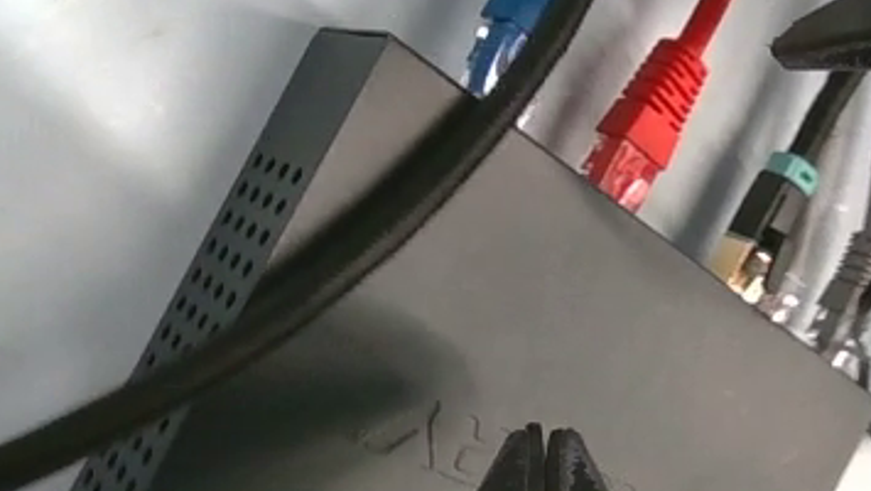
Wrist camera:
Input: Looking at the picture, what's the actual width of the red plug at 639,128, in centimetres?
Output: 1.4 cm
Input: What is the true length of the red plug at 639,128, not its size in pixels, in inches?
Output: 1.3 in
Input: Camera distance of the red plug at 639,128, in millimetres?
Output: 179 mm
